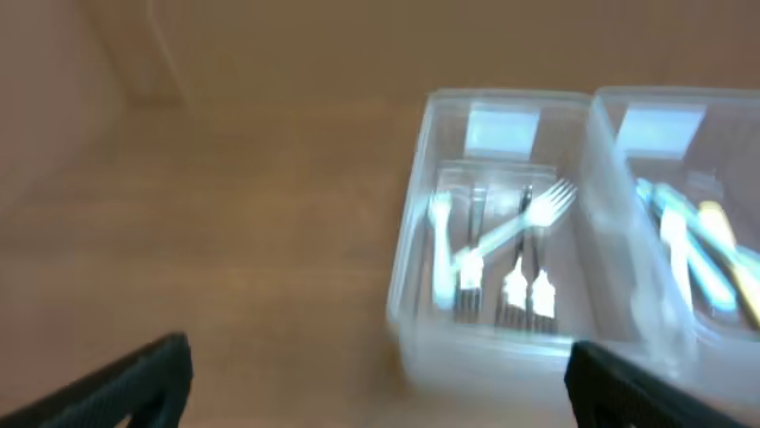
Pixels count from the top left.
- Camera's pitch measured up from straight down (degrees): 47
